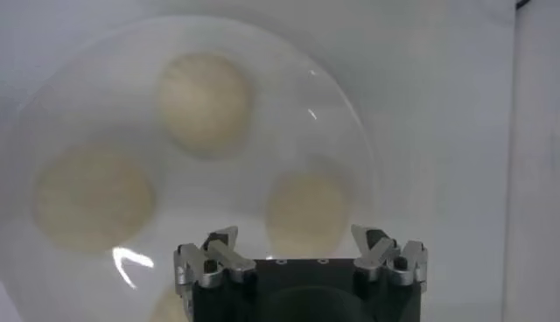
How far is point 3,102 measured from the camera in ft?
0.757

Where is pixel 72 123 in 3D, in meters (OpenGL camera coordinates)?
(-0.171, 0.035, -0.232)

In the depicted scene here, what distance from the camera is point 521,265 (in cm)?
33.5

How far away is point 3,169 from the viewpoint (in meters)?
0.223

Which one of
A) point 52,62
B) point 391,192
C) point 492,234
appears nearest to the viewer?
point 52,62

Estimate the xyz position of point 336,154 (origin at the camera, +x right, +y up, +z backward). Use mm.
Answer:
(53, 12, -286)

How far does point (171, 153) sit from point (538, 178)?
400mm

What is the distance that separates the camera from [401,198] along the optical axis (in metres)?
0.320

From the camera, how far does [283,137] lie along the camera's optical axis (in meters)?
0.280

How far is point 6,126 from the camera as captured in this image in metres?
0.231

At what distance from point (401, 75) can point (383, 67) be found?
0.92 inches

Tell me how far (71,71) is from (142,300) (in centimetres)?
20.0

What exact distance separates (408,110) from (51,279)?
37.7 centimetres

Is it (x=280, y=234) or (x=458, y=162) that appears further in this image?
(x=458, y=162)

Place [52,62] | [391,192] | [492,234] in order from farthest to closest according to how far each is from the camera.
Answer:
[492,234] → [391,192] → [52,62]

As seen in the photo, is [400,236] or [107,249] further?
[400,236]

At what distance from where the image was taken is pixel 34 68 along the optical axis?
23.6 centimetres

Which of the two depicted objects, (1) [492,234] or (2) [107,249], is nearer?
(2) [107,249]

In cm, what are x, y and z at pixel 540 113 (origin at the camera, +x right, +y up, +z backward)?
(30.0, 6.2, -33.2)

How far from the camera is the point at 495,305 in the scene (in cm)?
35.5

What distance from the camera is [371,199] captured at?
30.3 cm

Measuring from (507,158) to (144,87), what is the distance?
422 millimetres

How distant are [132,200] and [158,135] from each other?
6.2cm
